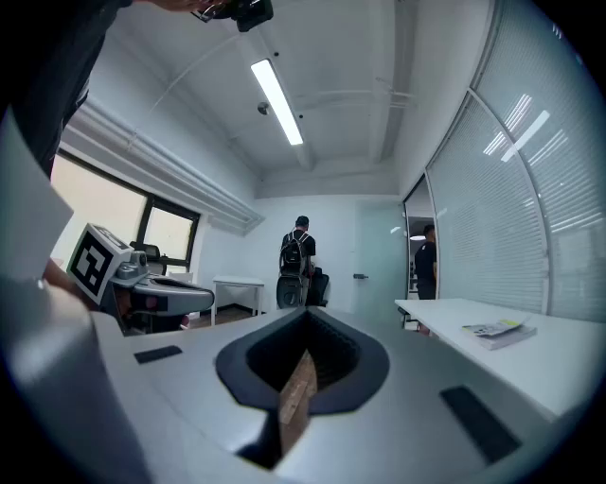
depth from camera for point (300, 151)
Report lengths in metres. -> 2.360m
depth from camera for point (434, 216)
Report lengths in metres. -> 1.263m
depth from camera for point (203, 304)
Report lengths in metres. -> 0.153m
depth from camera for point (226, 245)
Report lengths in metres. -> 2.518m
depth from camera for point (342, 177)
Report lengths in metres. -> 2.649m
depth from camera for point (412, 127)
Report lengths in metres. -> 1.427m
